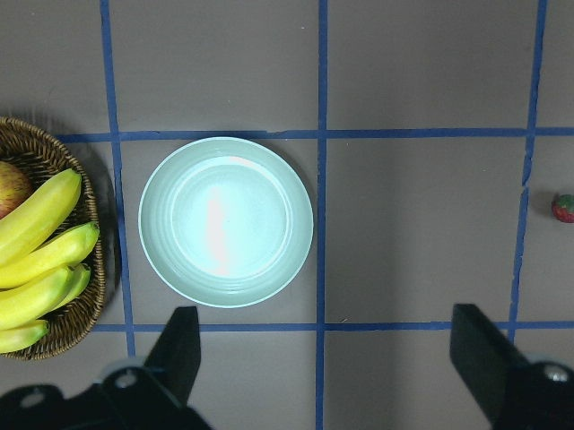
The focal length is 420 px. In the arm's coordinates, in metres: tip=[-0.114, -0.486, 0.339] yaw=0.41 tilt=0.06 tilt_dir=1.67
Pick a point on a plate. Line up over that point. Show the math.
Plate: pixel (226, 221)
Going straight down, the gripper lands at: (306, 204)
Offset right in the picture ≈ -0.094 m
Offset up in the picture ≈ -0.021 m
Picture right, in the arm's axes = (cos(yaw), sin(yaw)) = (cos(0.41), sin(0.41)) = (0.917, 0.399)
Picture up, in the arm's axes = (-sin(yaw), cos(yaw)) = (-0.399, 0.917)
Move = offset right × picture right + offset up × picture up = -0.094 × (0.917, 0.399) + (-0.021) × (-0.399, 0.917) = (-0.078, -0.057) m
Goal = tip + move = (-0.114, -0.486) + (-0.078, -0.057) = (-0.192, -0.543) m
Distance to move = √((-0.078)² + (-0.057)²) = 0.097 m
Lined up already (within 0.02 m)? 0.097 ≥ 0.02, so no
